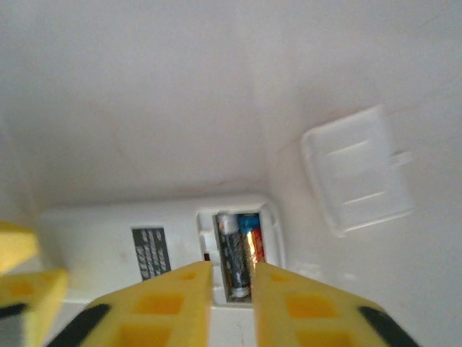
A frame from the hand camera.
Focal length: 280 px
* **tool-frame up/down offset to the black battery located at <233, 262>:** down by 0.9 inches
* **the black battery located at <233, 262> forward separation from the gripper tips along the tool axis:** 1 inch
